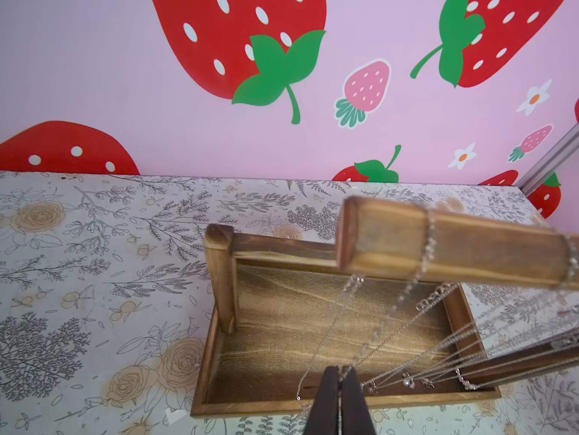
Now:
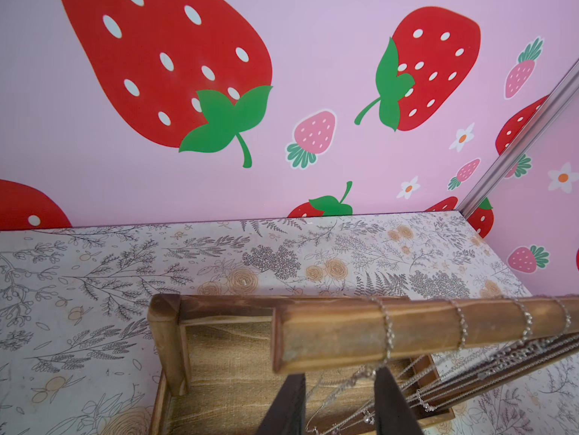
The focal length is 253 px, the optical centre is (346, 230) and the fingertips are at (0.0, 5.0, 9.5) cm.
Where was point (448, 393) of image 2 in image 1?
[497, 370]
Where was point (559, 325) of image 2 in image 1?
out of view
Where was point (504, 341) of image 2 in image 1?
out of view
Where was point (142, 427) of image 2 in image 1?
[196, 355]
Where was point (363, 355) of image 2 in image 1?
[449, 264]
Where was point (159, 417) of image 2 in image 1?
[211, 347]
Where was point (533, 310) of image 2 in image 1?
out of view
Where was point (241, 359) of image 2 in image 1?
[284, 309]
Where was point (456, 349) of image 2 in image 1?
[555, 287]
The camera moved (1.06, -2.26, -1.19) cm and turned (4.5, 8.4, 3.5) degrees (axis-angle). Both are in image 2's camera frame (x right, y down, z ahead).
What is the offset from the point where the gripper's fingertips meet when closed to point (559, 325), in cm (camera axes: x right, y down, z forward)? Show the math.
In image 1: out of view, so can't triangulate
Depth by eye ≈ 11.5 cm
Right of the camera ≈ 9.8 cm
Down from the camera ≈ 4.0 cm
From the fingertips = (right, down, depth) - fingertips = (9.8, 4.0, 11.5) - (0.0, 5.0, 9.5) = (9.8, -1.0, 2.0) cm
Between the fingers? no
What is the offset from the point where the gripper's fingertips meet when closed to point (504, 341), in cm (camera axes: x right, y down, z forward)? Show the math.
In image 1: out of view, so can't triangulate
Depth by eye ≈ 10.1 cm
Right of the camera ≈ 6.4 cm
Down from the camera ≈ 4.1 cm
From the fingertips = (right, down, depth) - fingertips = (6.4, 4.1, 10.1) - (0.0, 5.0, 9.5) = (6.4, -0.9, 0.6) cm
Between the fingers? no
